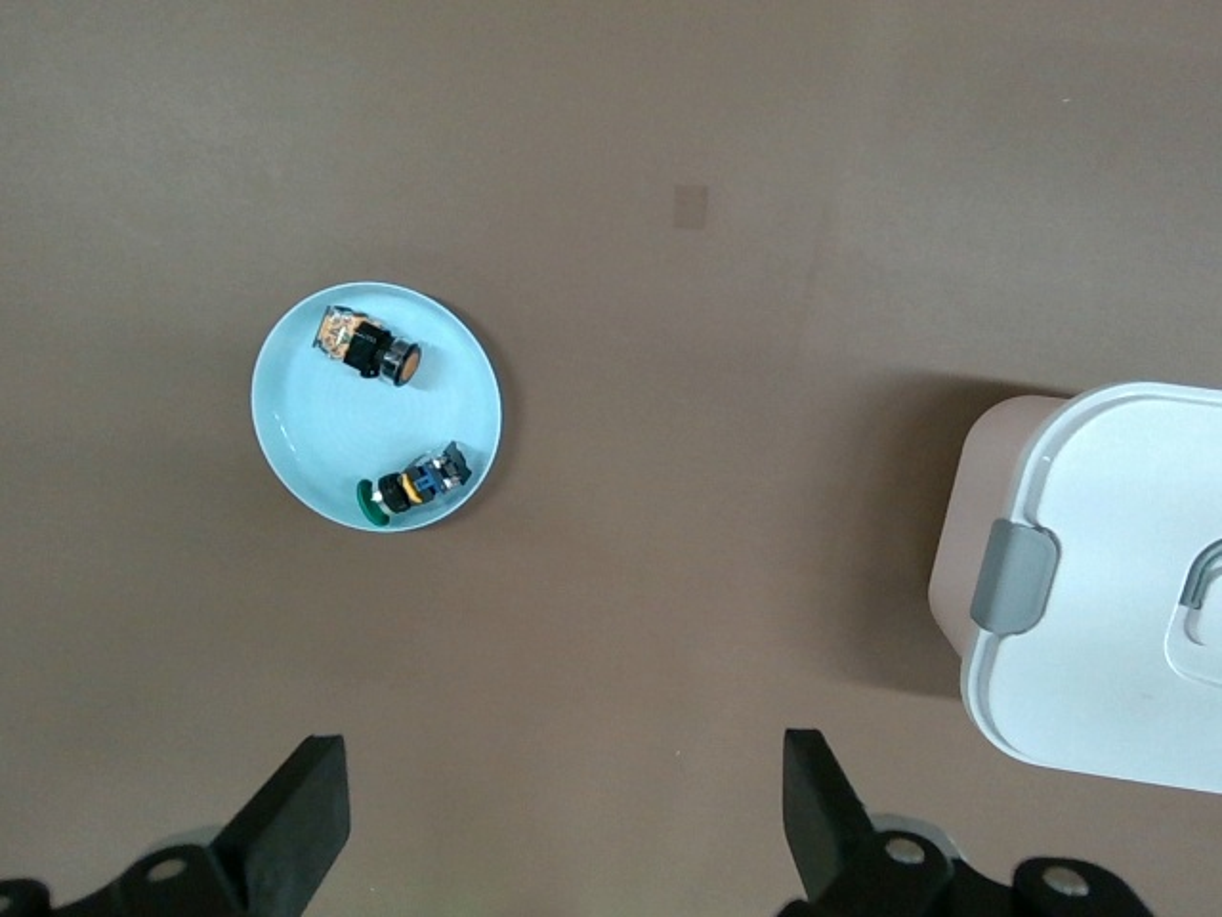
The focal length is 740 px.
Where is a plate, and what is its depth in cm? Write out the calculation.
Position in the image: (306, 430)
Edges: (251, 407), (503, 407)
Apparent size = 503 - 251 = 252 px
Physical size ≈ 18.6 cm
Depth = focal length × physical size / apparent size = 740 × 18.6 / 252 = 54.6 cm
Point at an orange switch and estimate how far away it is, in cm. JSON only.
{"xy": [369, 348], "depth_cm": 51.6}
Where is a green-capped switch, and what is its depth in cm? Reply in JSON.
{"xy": [415, 488], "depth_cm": 53.2}
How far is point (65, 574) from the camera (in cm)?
59.2
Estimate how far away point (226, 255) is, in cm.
53.5
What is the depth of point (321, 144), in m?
0.52
